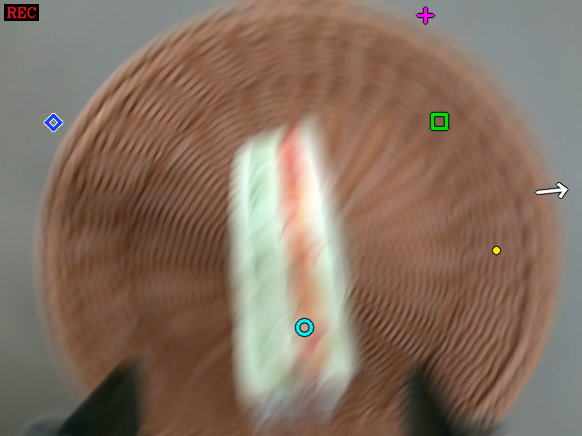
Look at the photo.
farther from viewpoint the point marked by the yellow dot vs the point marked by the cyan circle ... The point marked by the yellow dot
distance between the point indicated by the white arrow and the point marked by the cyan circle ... 21.6 cm
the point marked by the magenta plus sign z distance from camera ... 28.2 cm
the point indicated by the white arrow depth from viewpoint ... 29.1 cm
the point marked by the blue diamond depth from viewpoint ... 30.3 cm
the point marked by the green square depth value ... 26.0 cm
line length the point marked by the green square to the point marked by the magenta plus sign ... 7.5 cm
